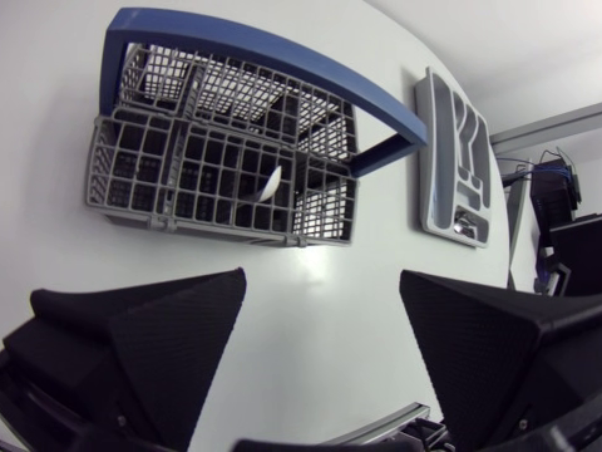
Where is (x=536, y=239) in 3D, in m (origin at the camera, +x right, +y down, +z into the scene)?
(1.092, 0.087, 0.997)

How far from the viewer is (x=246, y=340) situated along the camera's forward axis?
309 mm

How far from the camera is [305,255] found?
36.2 centimetres

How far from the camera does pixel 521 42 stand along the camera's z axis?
1.695 feet

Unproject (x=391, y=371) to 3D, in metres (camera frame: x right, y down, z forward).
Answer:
(0.148, 0.249, 0.422)

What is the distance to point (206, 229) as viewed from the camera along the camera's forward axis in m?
0.19

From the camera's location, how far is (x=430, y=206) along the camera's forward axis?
0.46 metres

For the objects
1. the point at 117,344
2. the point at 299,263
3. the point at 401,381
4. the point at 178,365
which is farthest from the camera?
the point at 401,381

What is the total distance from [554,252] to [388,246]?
1.04m

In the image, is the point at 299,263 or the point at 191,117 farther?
the point at 299,263

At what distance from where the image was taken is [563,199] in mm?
856

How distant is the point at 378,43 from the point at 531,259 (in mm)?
1071

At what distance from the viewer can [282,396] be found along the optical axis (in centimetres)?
32.1

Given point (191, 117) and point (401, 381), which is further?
point (401, 381)

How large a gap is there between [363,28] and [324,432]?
0.75m

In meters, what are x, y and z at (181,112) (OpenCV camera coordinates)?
(-0.088, -0.080, 0.182)

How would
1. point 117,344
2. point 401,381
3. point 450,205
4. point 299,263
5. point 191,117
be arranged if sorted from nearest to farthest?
point 117,344 < point 191,117 < point 299,263 < point 401,381 < point 450,205

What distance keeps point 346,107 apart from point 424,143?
0.12 m

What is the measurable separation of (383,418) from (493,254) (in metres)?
0.55

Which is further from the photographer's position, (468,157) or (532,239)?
(532,239)

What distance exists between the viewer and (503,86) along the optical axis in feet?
2.44

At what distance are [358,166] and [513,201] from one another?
1.20 m

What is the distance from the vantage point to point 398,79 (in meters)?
0.52
